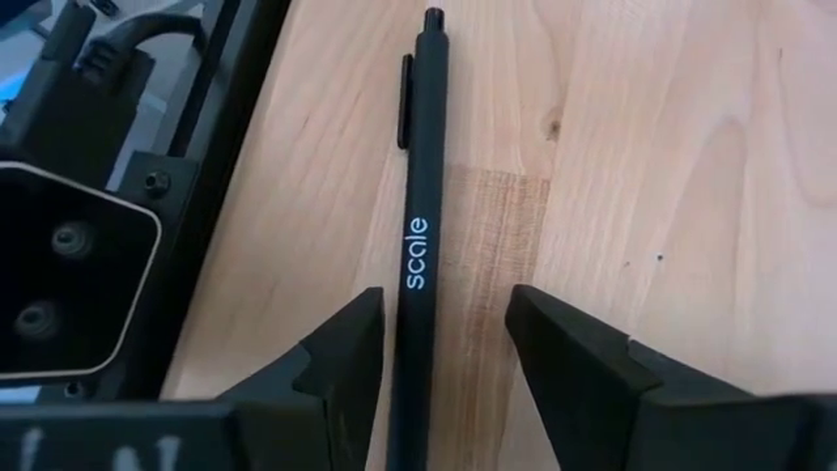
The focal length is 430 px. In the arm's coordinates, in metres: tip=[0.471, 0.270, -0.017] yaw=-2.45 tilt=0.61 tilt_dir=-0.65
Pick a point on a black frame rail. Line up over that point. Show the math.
Black frame rail: at (224, 90)
Where the gripper would land: (458, 306)
Error right in the picture ~ -0.061 m
Error up in the picture ~ 0.058 m
Picture right, in the arm's axes = (cos(yaw), sin(yaw)) = (cos(-2.45), sin(-2.45)) = (-0.770, -0.638)
Picture up, in the arm's axes = (-sin(yaw), cos(yaw)) = (0.638, -0.770)
Move = error right * picture right + error up * picture up = -0.061 * (-0.770, -0.638) + 0.058 * (0.638, -0.770) = (0.084, -0.006) m
New position = tip + move = (0.471, 0.270) + (0.084, -0.006) = (0.555, 0.264) m
Distance to move = sqrt(0.084**2 + (-0.006)**2) = 0.084 m
Lined up before moving (within 0.02 m)? 0.084 >= 0.02, so no
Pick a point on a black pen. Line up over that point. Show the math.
Black pen: at (419, 196)
Where the gripper would land: (458, 306)
Error right in the picture ~ -0.007 m
Error up in the picture ~ 0.025 m
Picture right, in the arm's axes = (cos(yaw), sin(yaw)) = (cos(-2.45), sin(-2.45)) = (-0.770, -0.638)
Picture up, in the arm's axes = (-sin(yaw), cos(yaw)) = (0.638, -0.770)
Move = error right * picture right + error up * picture up = -0.007 * (-0.770, -0.638) + 0.025 * (0.638, -0.770) = (0.021, -0.015) m
New position = tip + move = (0.471, 0.270) + (0.021, -0.015) = (0.492, 0.255) m
Distance to move = sqrt(0.021**2 + (-0.015)**2) = 0.026 m
Lined up before moving (within 0.02 m)? 0.026 >= 0.02, so no
